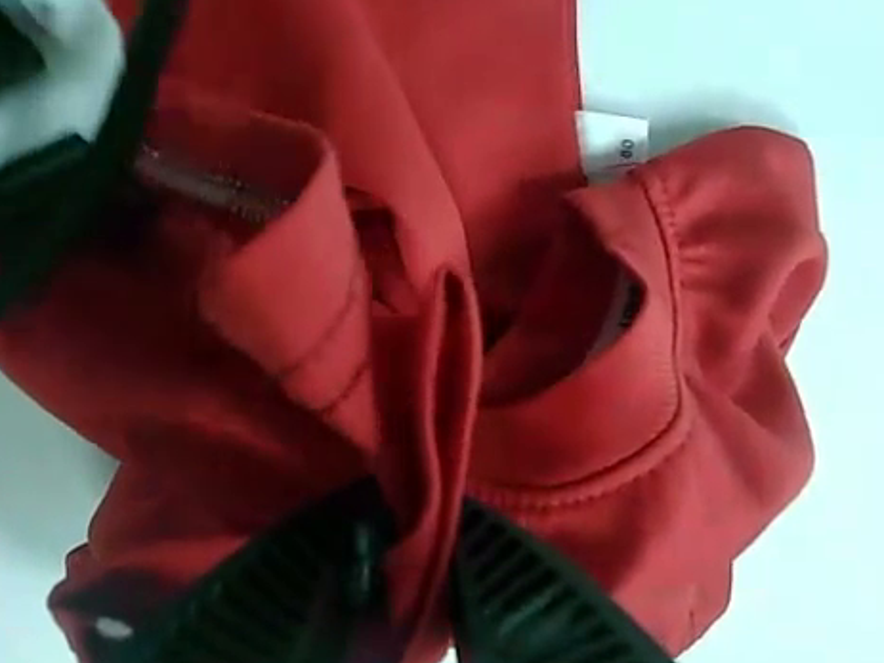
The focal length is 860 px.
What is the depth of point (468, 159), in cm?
19.8
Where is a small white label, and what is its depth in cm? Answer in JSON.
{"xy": [613, 142], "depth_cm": 20.7}
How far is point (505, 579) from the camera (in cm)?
11.1
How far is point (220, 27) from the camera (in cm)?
18.1
